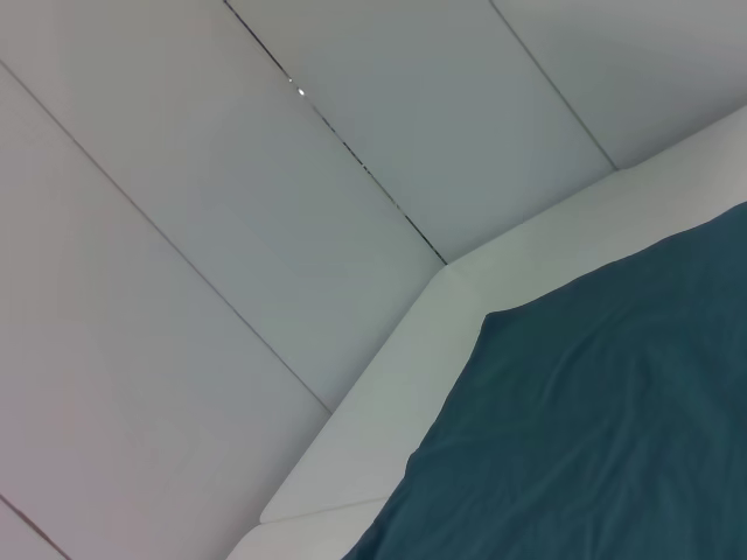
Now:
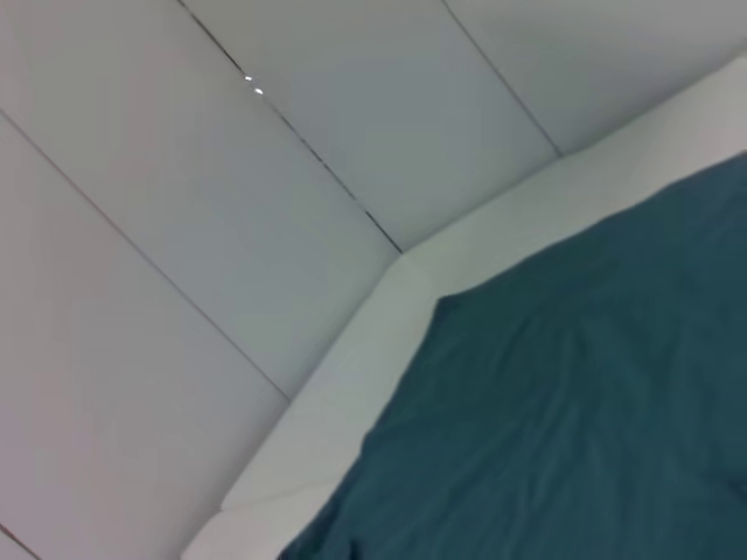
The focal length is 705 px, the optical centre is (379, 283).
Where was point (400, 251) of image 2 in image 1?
[445, 262]
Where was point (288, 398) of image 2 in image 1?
[329, 410]
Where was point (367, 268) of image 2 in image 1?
[409, 279]
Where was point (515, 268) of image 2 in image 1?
[570, 286]
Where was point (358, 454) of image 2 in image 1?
[404, 477]
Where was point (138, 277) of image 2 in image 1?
[182, 284]
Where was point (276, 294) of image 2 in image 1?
[317, 304]
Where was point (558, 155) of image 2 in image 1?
[613, 169]
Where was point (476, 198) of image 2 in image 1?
[525, 210]
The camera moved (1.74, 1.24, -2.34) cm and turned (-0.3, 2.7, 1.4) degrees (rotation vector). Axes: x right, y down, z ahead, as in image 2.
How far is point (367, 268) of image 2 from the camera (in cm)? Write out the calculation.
Same point in image 1: (409, 279)
Lens distortion: small
With the camera's turn undone = (409, 279) rotated by (0.3, -2.7, -1.4) degrees = (376, 275)
Shift in x = 376 − 367 = 9 px, too small to triangulate
Depth ≈ 128.7 cm
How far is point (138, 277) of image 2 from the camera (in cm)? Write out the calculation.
Same point in image 1: (182, 284)
Lens distortion: small
With the camera's turn undone = (182, 284) rotated by (0.3, -2.7, -1.4) degrees = (146, 286)
Shift in y = 286 − 277 = 9 px, too small to triangulate
Depth ≈ 103.2 cm
